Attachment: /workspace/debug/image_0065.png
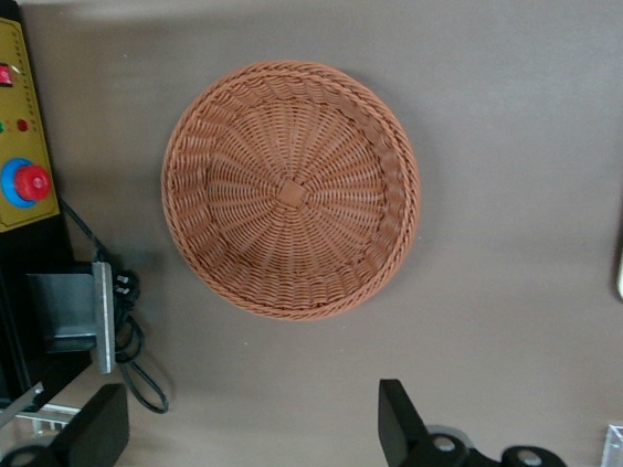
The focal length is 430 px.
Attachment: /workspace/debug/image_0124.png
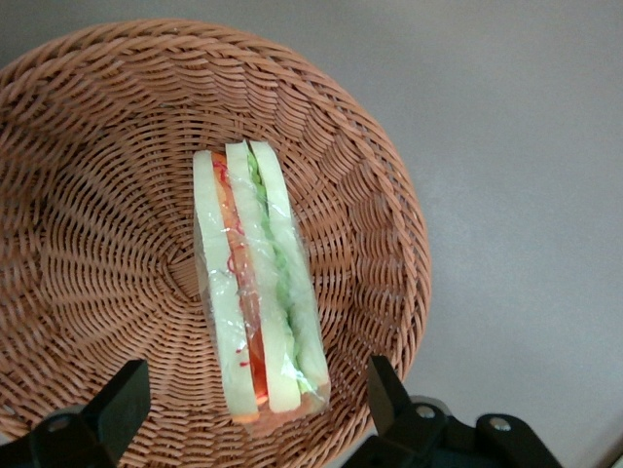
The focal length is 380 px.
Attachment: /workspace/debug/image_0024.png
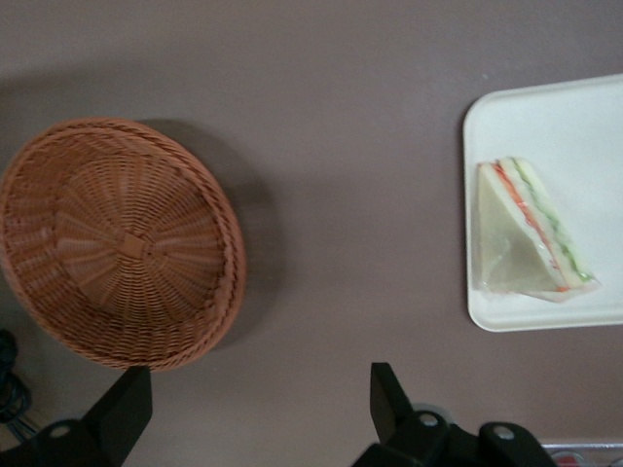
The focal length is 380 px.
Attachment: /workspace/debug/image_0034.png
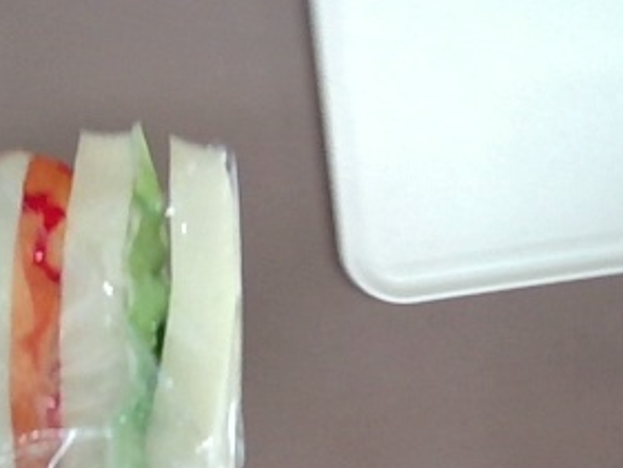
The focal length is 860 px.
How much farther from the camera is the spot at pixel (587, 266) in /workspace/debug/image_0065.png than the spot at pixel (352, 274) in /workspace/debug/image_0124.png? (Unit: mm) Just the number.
241

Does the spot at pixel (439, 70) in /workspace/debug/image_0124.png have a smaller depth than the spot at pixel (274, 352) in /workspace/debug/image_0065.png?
Yes

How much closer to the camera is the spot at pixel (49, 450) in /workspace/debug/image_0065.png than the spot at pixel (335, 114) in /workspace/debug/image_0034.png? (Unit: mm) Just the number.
331

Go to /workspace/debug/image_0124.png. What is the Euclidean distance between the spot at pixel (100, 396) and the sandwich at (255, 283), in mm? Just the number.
73

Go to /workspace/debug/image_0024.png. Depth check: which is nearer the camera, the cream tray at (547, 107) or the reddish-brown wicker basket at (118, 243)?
cream tray

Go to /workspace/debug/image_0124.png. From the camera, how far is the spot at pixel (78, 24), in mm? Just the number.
238

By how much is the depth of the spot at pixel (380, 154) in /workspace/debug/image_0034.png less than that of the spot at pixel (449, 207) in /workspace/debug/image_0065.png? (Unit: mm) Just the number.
69

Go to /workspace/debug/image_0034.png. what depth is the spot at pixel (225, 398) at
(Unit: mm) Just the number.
134

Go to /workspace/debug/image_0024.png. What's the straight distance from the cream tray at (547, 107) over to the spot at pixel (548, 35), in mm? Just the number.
67

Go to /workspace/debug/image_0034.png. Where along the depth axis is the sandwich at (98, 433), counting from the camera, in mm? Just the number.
125

